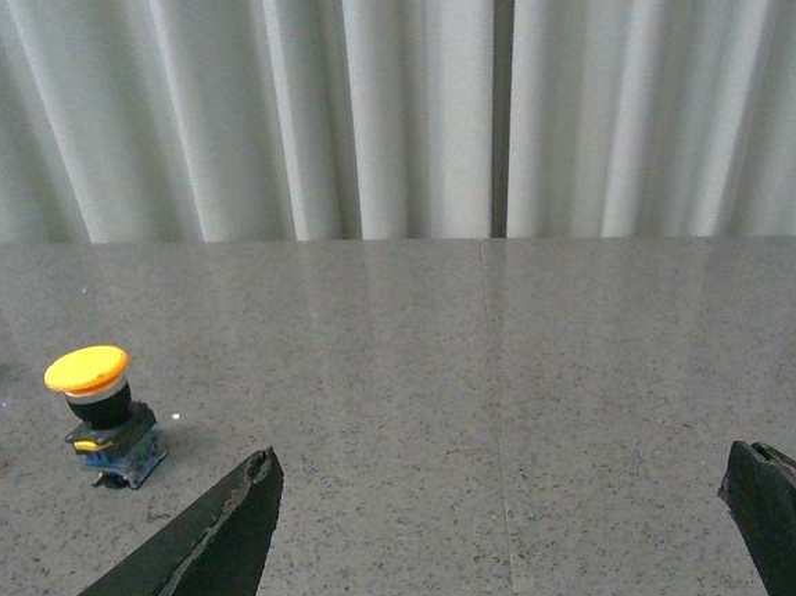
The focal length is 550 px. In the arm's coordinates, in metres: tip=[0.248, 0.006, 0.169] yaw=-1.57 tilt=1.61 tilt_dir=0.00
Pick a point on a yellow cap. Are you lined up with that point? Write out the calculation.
Yellow cap: at (86, 370)
Spot straight below the gripper: below the image
Offset right in the image ≈ -0.193 m
Offset up in the image ≈ 0.162 m
Image right, in the arm's axes = (cos(yaw), sin(yaw)) = (cos(-1.57), sin(-1.57)) = (0.001, -1.000)
Image up, in the arm's axes = (-sin(yaw), cos(yaw)) = (1.000, 0.001)
Move = offset right * image right + offset up * image up = -0.193 * (0.001, -1.000) + 0.162 * (1.000, 0.001) = (0.162, 0.193) m
New position = tip + move = (0.248, 0.006) + (0.162, 0.193) = (0.410, 0.199) m
Distance to move = sqrt(0.162^2 + 0.193^2) = 0.252 m
Lined up (within 0.02 m)? 0.252 >= 0.02, so no
